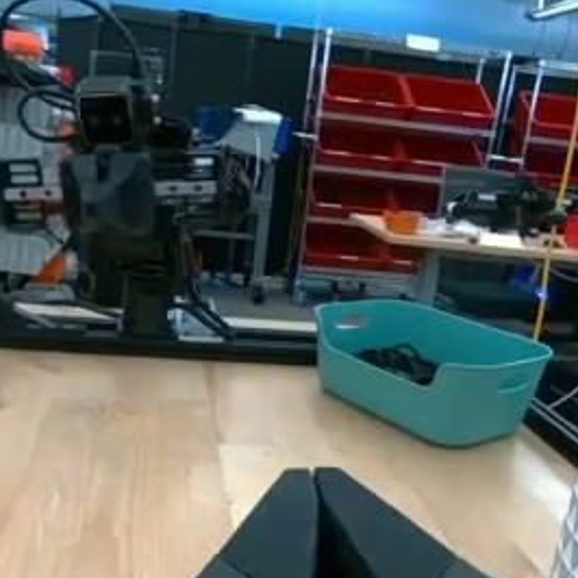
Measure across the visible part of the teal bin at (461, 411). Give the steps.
Real size ≈ 20.3 cm
Edges: (320, 340), (527, 405)
Apparent size = sqrt((527 - 320)^2 + (405 - 340)^2) = 217 px
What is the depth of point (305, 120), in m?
4.135
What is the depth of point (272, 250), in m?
4.553
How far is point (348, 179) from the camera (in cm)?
432.5
